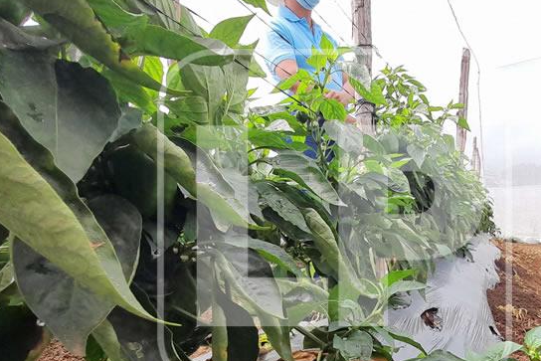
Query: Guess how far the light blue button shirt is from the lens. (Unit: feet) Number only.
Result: 8.2
